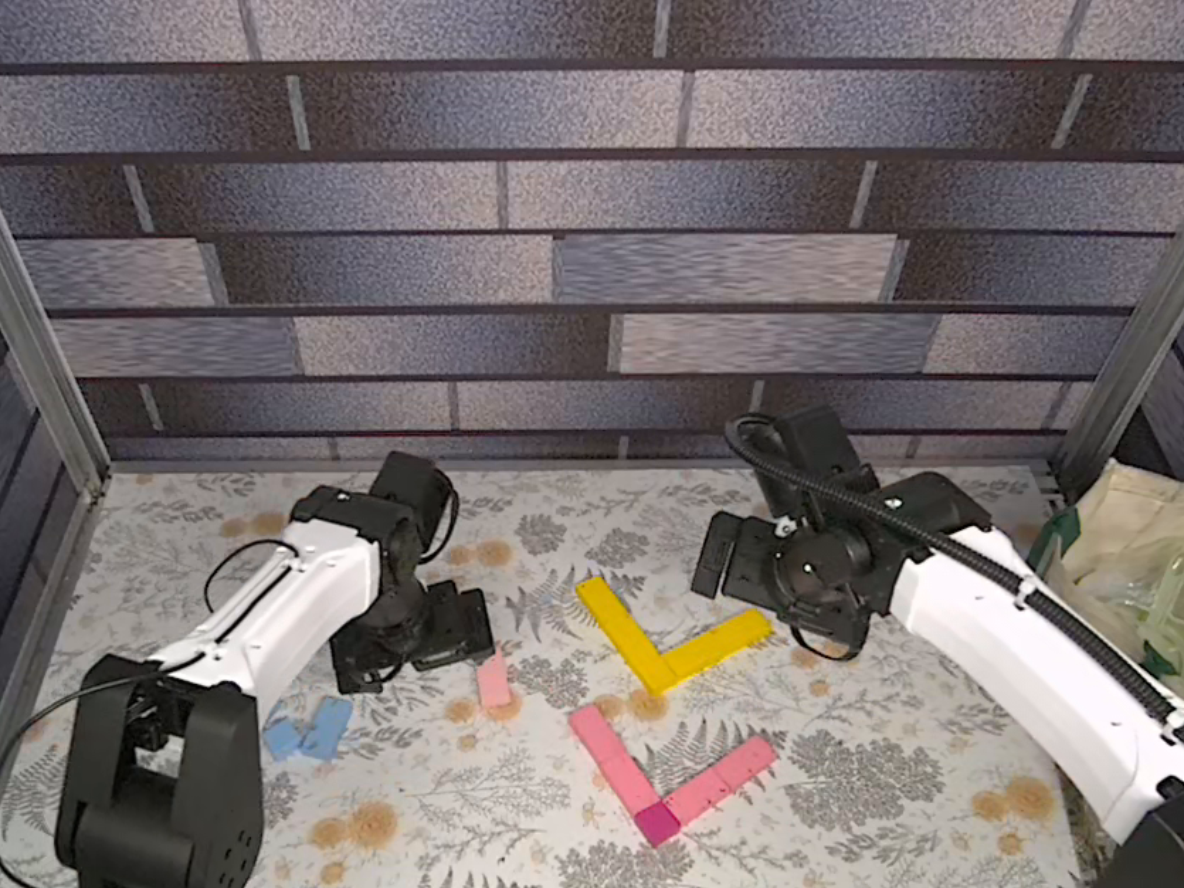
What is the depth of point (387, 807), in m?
0.96
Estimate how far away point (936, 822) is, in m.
0.95
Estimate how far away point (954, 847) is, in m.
0.93
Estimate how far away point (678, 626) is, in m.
1.09
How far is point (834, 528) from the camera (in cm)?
61.4
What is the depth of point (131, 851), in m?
0.54
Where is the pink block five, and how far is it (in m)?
(589, 724), 1.015 m
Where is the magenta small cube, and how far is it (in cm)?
(658, 822), 94.3 cm
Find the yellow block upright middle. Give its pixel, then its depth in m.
(652, 668), 1.053 m
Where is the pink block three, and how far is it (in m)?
(633, 783), 0.968 m
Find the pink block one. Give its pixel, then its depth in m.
(759, 751), 0.988 m
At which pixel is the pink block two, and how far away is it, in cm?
(689, 799), 95.2 cm
